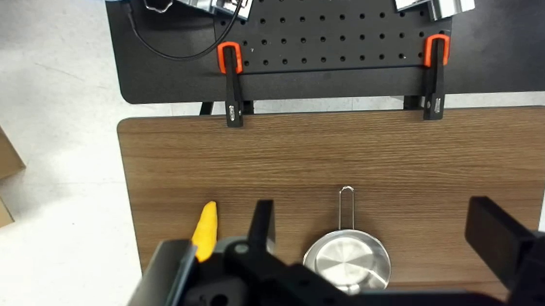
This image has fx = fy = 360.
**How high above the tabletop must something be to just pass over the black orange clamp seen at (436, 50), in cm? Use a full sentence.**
Measured up from the tabletop, the highest point of the black orange clamp seen at (436, 50) is at 4.7 centimeters.

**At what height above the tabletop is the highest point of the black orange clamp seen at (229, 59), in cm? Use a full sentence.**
The top of the black orange clamp seen at (229, 59) is 5.0 centimeters above the tabletop.

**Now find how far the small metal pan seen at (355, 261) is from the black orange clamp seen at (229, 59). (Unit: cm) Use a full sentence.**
The distance from the black orange clamp seen at (229, 59) to the small metal pan seen at (355, 261) is 35.1 centimeters.

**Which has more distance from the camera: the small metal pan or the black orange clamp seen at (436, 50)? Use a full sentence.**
As for the black orange clamp seen at (436, 50) and the small metal pan, the farther away is the small metal pan.

